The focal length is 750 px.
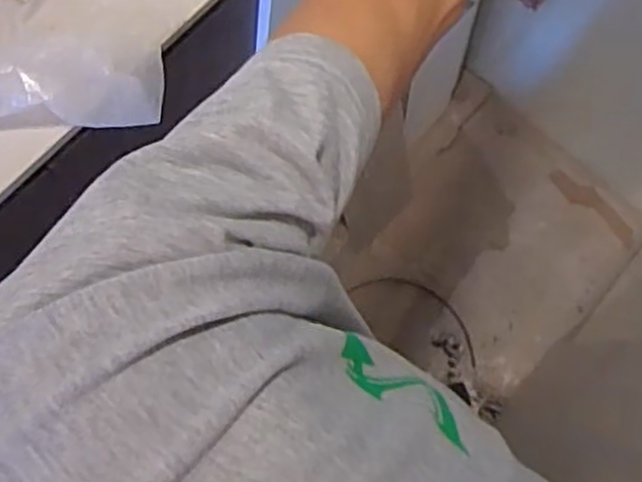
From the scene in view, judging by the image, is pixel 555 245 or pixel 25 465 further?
pixel 555 245

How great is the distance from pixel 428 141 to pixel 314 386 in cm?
147.3

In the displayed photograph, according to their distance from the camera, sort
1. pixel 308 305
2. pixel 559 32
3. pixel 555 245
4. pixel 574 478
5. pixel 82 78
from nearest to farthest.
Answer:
pixel 308 305, pixel 82 78, pixel 574 478, pixel 559 32, pixel 555 245

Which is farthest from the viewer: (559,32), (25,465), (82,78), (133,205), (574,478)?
(559,32)

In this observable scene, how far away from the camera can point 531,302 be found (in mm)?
1689

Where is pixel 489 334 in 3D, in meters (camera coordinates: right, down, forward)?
(0.355, 0.200, 1.664)

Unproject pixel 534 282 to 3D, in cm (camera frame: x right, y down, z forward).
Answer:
(45.9, 8.9, 169.9)

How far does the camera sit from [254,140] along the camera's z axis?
276mm

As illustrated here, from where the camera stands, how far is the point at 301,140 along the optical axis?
0.907 feet

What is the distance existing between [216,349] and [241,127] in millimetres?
84

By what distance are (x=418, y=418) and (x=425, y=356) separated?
53.17 inches

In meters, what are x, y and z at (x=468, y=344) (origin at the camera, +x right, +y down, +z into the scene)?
(0.310, 0.218, 1.650)

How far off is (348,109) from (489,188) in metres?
1.464

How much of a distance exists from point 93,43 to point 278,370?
47.5 centimetres

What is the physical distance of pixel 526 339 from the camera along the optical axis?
1668mm

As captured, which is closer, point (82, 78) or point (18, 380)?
point (18, 380)

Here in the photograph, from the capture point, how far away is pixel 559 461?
133.8 cm

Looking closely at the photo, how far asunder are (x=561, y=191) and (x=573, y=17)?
40.2cm

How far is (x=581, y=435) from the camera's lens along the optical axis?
129.9cm

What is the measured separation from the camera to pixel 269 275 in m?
0.267

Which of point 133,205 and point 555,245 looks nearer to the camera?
point 133,205

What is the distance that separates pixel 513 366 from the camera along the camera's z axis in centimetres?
165.3

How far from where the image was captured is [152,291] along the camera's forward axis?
0.235 metres
